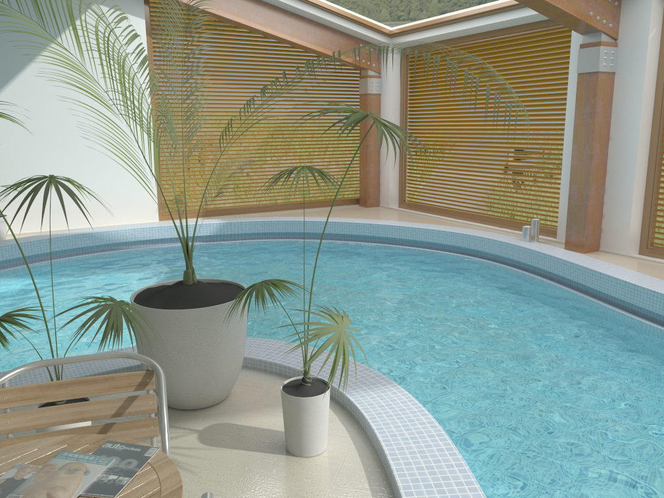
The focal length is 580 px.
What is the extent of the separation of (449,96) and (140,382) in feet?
29.8

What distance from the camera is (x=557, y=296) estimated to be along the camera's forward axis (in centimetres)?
639

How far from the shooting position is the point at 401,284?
22.8 feet

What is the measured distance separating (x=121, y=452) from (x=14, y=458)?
0.28m

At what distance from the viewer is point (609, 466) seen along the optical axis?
322 centimetres

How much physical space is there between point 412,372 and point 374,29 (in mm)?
7759

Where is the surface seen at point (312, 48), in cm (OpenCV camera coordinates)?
(-35, -358, 1038)

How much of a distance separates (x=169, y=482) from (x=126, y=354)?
92cm

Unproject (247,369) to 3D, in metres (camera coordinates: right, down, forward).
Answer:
(-0.56, 0.81, 3.89)

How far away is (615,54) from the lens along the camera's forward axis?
6926 mm

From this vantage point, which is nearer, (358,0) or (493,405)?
(493,405)

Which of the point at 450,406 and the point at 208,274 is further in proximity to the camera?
the point at 208,274

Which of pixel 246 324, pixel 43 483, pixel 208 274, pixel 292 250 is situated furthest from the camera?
pixel 292 250

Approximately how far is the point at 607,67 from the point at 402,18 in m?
9.71

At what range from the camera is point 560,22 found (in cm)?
675

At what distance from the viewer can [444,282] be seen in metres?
7.01

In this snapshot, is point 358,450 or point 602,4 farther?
point 602,4

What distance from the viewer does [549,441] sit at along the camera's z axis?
3466 mm

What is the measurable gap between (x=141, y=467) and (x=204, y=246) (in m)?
7.90

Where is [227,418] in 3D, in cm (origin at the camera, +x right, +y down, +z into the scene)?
(-58, 94, 324)

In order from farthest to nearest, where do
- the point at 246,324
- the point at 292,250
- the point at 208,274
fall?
the point at 292,250
the point at 208,274
the point at 246,324

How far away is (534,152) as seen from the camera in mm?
8752

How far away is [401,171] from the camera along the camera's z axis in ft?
37.1
